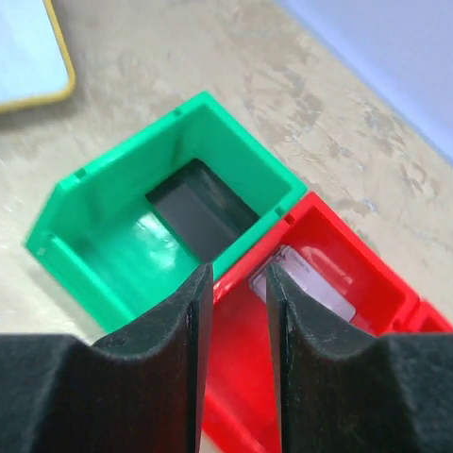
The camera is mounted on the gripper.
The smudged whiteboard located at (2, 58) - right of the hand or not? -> No.
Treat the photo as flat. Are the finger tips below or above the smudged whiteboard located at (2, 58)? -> Below.
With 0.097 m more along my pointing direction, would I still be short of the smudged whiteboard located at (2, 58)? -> Yes.
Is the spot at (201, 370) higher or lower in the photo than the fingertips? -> Lower.
